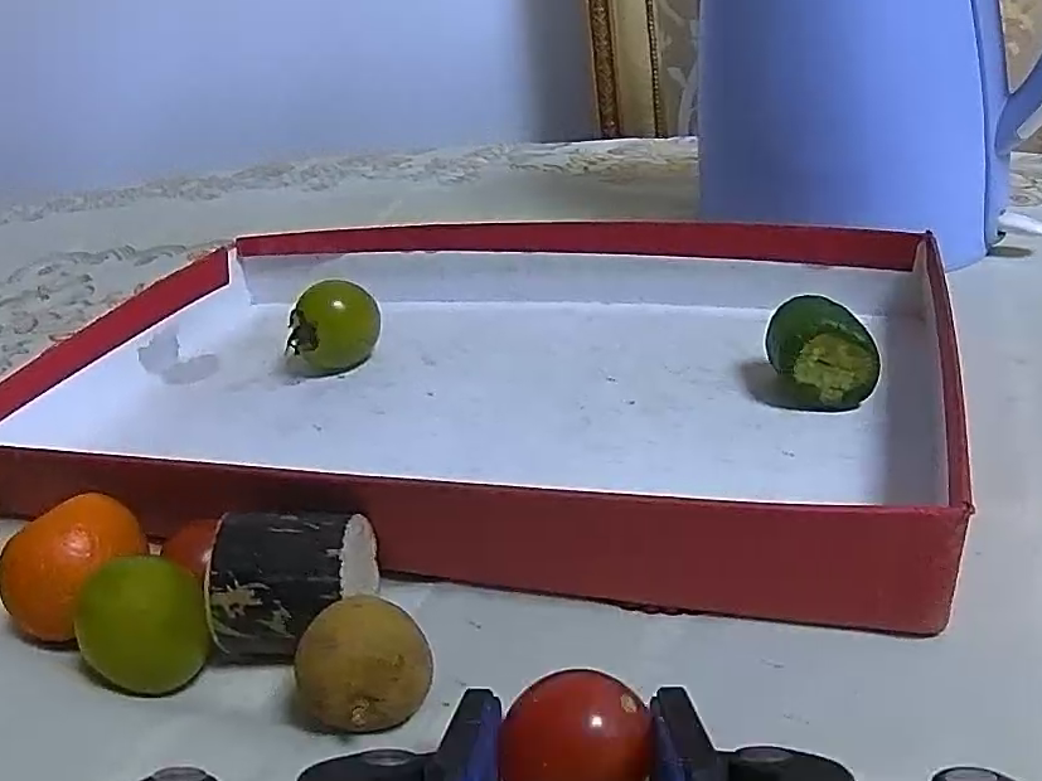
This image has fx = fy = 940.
Before I do anything, I need to know how wide the green tomato at pixel [334, 326] is. Use centimetres. Answer: 3.5 centimeters
Of the two, the tall blue kettle and the red tomato at pixel [577, 746], which one is farther back? Answer: The tall blue kettle
For the red tray and the green tomato at pixel [334, 326], which is farther from the camera? Answer: The green tomato
